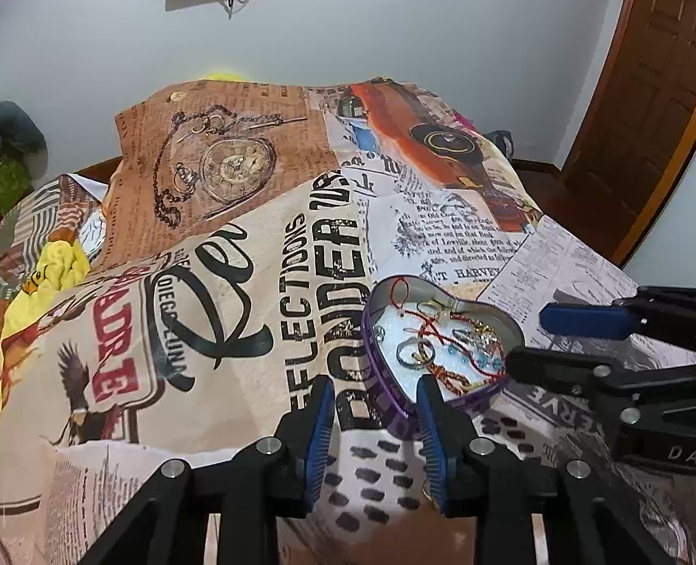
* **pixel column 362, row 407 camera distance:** 16.8 centimetres
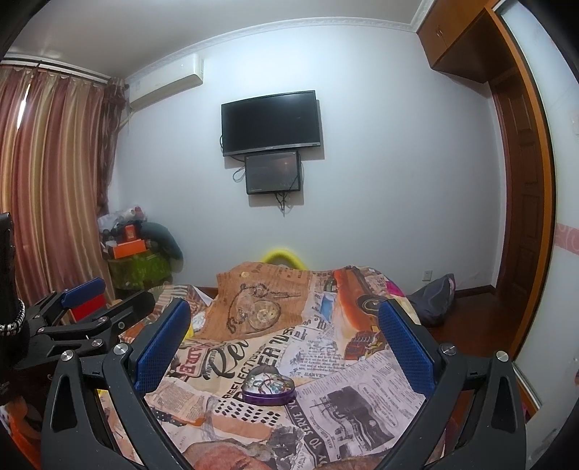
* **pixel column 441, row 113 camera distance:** 124.6 centimetres
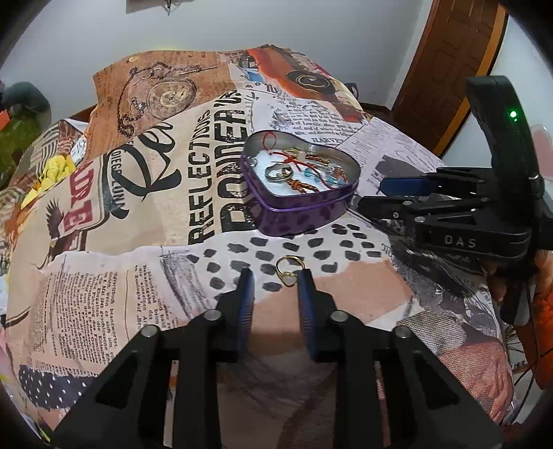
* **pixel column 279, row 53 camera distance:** 57.5 centimetres
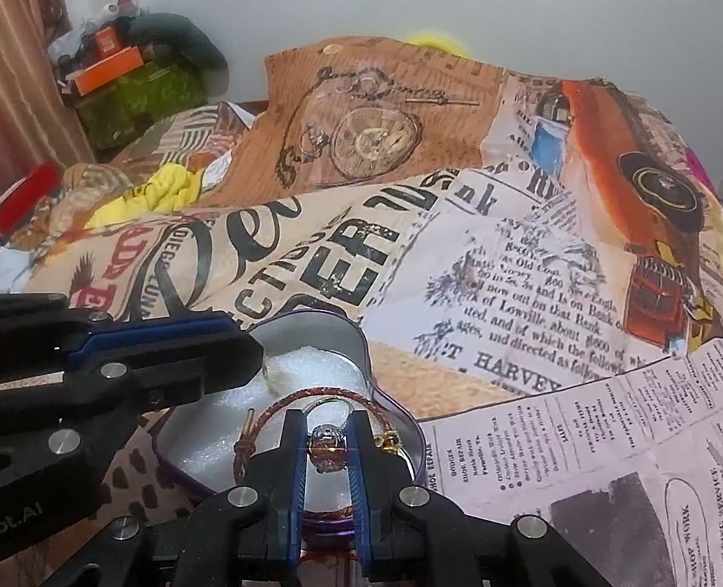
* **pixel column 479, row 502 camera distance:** 13.3 centimetres
